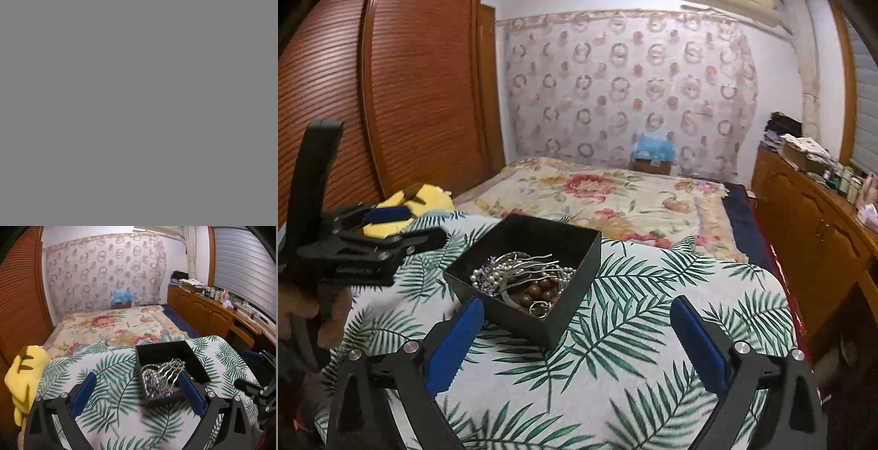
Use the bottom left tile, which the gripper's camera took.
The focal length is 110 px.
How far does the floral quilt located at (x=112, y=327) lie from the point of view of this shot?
95.8 cm
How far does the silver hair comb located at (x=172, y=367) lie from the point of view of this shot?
22.3 cm
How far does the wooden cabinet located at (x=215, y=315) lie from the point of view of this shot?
106.7 cm
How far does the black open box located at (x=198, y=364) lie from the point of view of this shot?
19.7 cm
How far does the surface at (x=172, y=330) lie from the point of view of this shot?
92.2 cm
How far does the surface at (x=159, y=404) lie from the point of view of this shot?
16.5 cm
